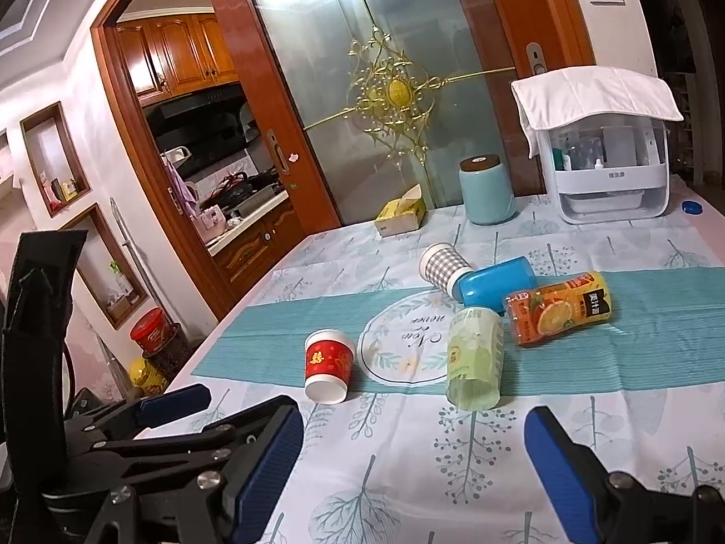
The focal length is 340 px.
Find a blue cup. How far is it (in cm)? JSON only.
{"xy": [485, 287], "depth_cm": 43.7}
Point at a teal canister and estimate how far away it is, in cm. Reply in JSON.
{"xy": [488, 194], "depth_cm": 65.6}
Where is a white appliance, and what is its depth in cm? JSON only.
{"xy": [602, 124], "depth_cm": 47.3}
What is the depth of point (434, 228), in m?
0.765
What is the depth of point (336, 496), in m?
0.312
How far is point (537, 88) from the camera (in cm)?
45.7
